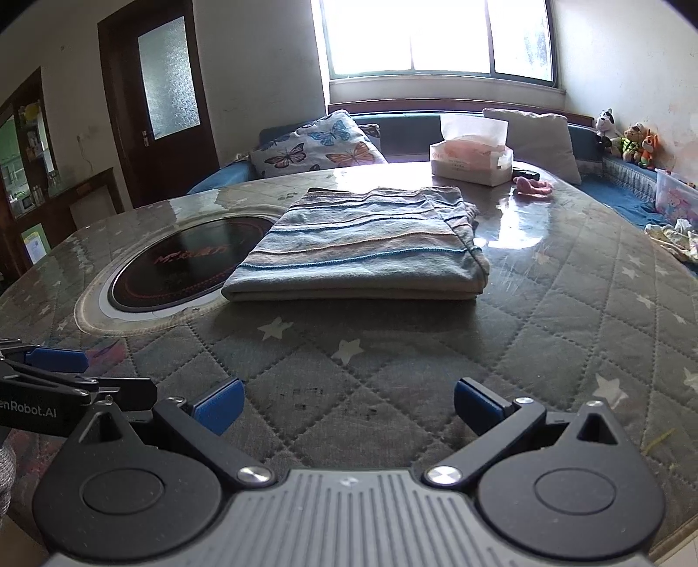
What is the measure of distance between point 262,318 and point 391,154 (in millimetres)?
1762

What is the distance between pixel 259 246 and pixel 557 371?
26.5 cm

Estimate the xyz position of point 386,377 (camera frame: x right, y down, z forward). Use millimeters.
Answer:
(21, 42, 176)

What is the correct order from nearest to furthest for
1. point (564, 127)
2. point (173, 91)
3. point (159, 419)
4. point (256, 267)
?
point (159, 419) < point (256, 267) < point (564, 127) < point (173, 91)

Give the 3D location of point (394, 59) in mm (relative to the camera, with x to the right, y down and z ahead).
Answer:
(361, -1971, 2055)

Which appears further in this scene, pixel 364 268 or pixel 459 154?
pixel 459 154

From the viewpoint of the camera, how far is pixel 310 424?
156mm

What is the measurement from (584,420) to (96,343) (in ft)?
1.111

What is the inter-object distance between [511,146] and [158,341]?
1964mm

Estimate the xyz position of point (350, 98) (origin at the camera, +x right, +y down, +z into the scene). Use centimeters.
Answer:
(1.1, -157.0, 213.7)

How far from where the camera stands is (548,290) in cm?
22.1

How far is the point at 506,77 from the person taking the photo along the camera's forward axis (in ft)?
6.575

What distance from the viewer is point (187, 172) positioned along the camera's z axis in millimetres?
2074

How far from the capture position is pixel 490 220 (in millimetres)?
338

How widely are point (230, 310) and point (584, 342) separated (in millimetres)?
262

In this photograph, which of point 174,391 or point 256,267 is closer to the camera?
point 174,391

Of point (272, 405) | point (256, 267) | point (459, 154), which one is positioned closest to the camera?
point (272, 405)

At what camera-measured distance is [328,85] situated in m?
2.005

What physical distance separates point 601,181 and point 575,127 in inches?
15.29

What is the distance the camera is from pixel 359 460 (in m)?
0.136

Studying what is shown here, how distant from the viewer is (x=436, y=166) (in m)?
0.494

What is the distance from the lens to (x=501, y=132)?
422mm

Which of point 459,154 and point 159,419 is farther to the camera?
point 459,154
